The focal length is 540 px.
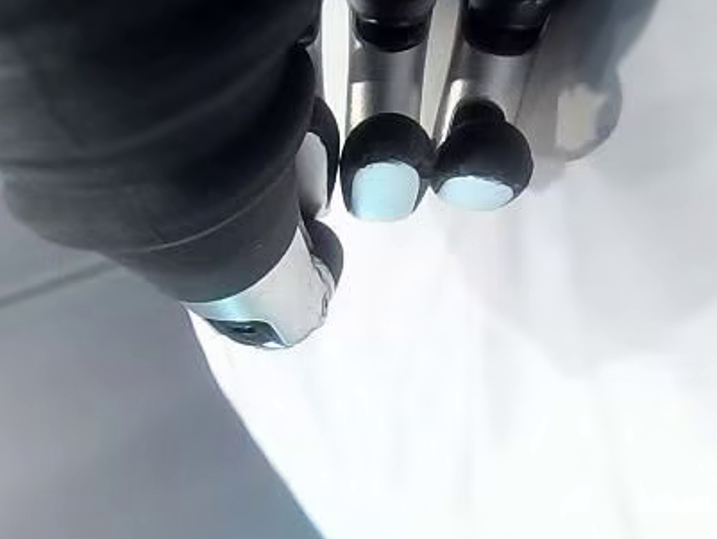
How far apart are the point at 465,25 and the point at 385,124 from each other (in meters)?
0.031

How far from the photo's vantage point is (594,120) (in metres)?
0.126

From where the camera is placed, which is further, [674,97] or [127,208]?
[674,97]

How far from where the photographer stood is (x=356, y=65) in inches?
5.25

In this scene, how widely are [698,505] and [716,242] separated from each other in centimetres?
6.6

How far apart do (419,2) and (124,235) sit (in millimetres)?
87

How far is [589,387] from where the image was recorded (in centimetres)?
15.4

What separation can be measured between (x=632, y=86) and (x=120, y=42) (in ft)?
0.340

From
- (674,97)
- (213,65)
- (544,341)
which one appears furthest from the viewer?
(544,341)

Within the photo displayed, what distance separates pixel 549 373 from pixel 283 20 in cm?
13.1

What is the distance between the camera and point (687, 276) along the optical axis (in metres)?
0.124

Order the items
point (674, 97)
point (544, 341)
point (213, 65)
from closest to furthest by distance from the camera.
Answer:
point (213, 65), point (674, 97), point (544, 341)

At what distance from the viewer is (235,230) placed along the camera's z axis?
7.1cm

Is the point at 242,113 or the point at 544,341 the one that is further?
the point at 544,341

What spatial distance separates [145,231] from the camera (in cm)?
6.6

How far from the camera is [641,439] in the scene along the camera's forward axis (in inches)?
5.71

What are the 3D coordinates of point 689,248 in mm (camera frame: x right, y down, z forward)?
(70, -4, 122)

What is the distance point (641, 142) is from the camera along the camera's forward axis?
0.120 m

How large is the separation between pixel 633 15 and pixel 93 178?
105mm

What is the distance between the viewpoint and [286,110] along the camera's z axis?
7.6 centimetres

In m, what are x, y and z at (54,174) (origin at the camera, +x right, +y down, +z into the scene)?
(-0.034, -0.011, 0.058)

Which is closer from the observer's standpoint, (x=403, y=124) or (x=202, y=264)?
(x=202, y=264)

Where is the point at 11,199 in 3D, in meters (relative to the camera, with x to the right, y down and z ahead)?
(-0.046, -0.009, 0.068)
